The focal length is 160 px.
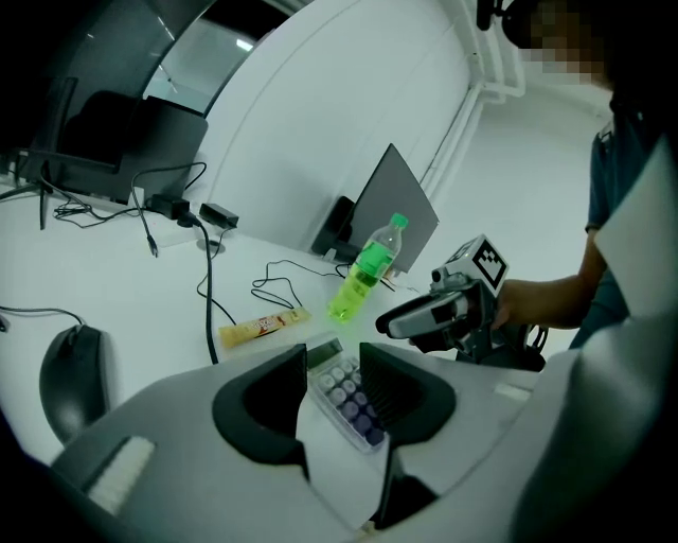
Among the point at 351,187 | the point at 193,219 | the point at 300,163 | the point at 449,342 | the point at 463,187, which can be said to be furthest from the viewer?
the point at 463,187

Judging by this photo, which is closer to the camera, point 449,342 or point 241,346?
point 241,346

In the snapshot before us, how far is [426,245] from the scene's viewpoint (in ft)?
3.623

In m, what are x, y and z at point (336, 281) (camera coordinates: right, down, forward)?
(-0.002, 0.037, 0.522)

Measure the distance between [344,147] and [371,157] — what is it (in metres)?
0.157

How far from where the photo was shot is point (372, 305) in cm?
49.3

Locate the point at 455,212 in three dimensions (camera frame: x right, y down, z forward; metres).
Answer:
(0.867, -0.424, 0.981)

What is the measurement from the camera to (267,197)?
1.630ft

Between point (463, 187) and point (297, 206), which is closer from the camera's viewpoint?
point (297, 206)

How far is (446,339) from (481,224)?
116.7 centimetres

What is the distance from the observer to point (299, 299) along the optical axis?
0.323m

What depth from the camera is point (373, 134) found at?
0.567 m

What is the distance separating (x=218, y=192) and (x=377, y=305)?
62.4 centimetres

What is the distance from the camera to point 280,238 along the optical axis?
60.6cm

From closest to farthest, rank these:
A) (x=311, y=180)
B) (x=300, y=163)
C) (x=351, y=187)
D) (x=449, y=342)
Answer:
1. (x=449, y=342)
2. (x=300, y=163)
3. (x=311, y=180)
4. (x=351, y=187)

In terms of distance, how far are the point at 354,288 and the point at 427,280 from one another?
3.307ft

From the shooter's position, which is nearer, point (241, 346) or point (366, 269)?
point (241, 346)

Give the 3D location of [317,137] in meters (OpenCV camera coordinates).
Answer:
(-0.069, -0.470, 0.466)

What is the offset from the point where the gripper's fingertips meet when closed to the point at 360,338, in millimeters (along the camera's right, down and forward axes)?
(40, 87, 199)

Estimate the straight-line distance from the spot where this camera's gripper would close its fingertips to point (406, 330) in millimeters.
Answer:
86

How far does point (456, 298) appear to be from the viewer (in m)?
0.158

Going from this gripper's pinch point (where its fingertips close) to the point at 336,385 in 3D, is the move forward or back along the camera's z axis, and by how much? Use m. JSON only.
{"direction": "forward", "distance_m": 0.051}

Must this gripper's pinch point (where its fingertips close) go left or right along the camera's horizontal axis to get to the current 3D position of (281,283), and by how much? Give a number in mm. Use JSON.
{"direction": "left", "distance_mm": 130}

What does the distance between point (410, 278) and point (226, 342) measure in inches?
48.23

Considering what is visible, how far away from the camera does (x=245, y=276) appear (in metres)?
0.290

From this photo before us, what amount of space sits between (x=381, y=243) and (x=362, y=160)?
0.555 meters

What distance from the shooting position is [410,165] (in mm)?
798
